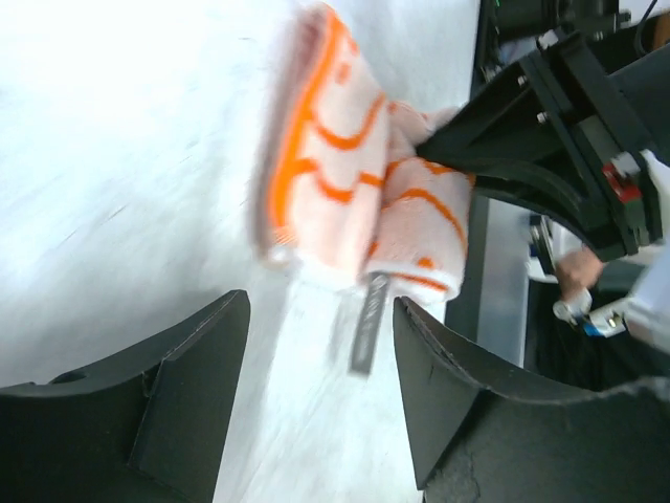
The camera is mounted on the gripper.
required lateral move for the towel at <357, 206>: Right.
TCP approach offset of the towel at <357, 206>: 77 mm.
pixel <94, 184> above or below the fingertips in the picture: Above.
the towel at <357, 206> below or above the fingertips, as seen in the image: Above.
